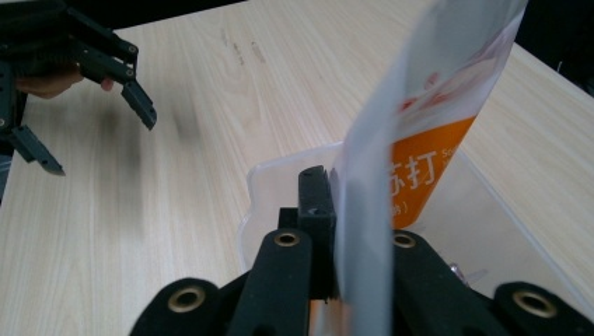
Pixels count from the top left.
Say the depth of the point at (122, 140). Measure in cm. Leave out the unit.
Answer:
32.4
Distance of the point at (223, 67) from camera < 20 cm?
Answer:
no
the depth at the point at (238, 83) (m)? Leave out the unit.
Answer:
0.367
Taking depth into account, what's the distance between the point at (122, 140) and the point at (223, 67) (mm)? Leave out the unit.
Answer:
149
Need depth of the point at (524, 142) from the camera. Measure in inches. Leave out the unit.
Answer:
11.6
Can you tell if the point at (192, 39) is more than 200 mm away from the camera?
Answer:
yes
